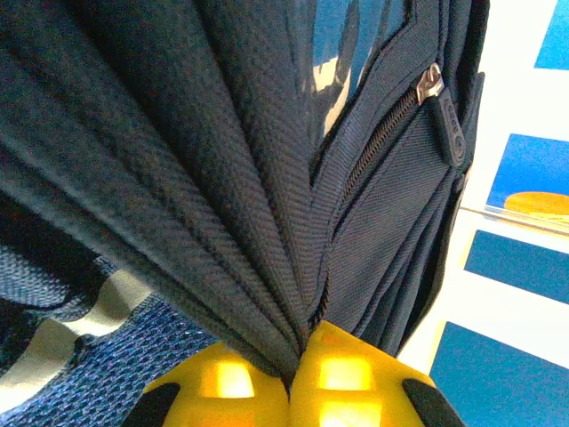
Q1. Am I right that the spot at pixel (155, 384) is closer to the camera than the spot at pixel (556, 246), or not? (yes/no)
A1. yes

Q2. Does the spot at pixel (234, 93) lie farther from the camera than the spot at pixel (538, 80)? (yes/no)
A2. no

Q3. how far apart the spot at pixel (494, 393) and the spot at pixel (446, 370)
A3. 0.084 metres

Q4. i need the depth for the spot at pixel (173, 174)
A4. Depth: 0.057 metres.

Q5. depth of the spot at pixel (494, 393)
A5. Roughly 0.630 metres from the viewpoint.

